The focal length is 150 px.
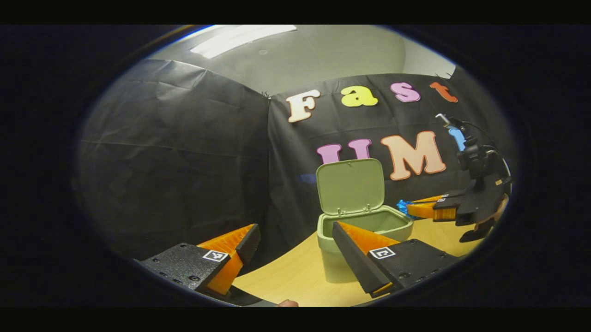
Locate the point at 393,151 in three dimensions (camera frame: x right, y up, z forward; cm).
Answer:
(51.9, 9.8, 64.3)

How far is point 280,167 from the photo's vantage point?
3.297 feet

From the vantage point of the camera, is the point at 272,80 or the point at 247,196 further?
the point at 272,80

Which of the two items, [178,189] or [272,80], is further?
[272,80]

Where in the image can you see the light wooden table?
(286,276)

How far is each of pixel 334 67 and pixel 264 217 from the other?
5.196ft

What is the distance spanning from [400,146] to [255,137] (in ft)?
2.967

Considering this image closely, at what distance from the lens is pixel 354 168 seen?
0.385 m

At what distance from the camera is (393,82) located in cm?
66.0

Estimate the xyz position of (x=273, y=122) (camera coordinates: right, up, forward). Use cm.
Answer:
(-17.4, 40.4, 109.4)

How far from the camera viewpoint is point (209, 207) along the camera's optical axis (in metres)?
0.571

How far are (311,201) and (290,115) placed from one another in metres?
0.725

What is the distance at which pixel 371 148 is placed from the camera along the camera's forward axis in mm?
710

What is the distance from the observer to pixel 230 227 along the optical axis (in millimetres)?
636

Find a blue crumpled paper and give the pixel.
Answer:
(402, 206)

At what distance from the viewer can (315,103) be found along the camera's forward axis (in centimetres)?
94.8

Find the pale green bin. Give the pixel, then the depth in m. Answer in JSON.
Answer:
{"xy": [397, 226], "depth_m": 0.270}

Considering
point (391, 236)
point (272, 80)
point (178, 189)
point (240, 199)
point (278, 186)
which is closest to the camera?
point (391, 236)

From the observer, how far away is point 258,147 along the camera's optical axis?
37.81 inches

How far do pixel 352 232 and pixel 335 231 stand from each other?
2.4 cm
